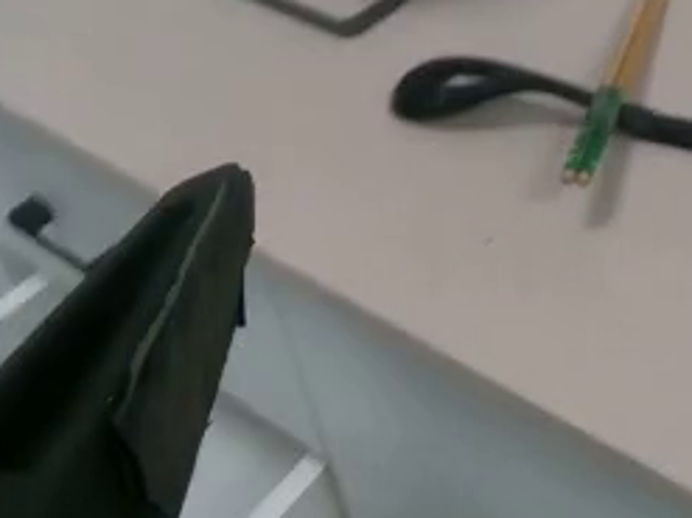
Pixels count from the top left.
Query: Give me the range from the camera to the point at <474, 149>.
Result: Approximately 455 millimeters.
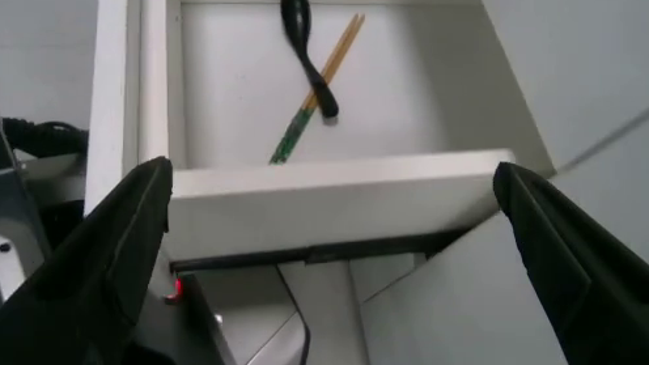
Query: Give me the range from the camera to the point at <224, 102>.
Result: Approximately 445 millimeters.
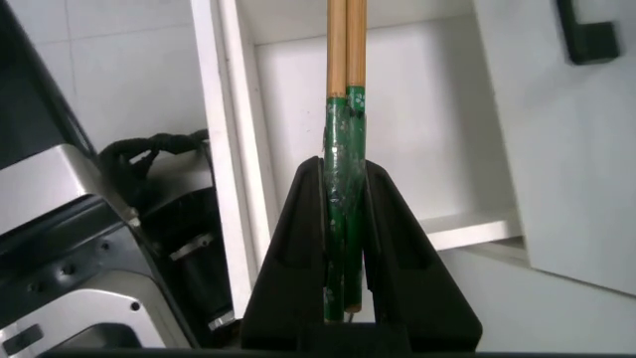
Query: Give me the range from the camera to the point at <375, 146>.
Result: Approximately 443 millimeters.
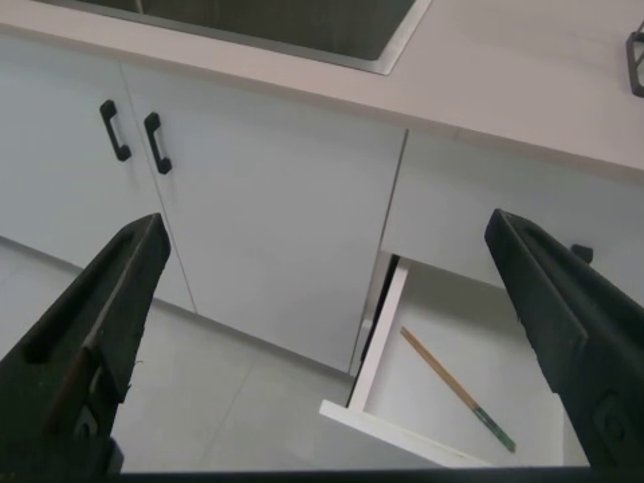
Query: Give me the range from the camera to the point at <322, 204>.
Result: Approximately 596 millimeters.
